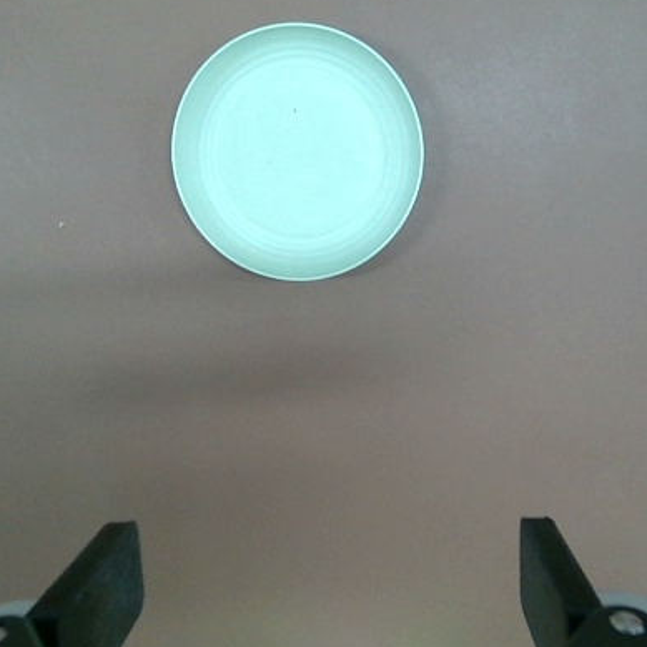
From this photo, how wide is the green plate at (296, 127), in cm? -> That'd be about 22.3 cm.
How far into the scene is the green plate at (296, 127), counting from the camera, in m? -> 0.586 m from the camera.
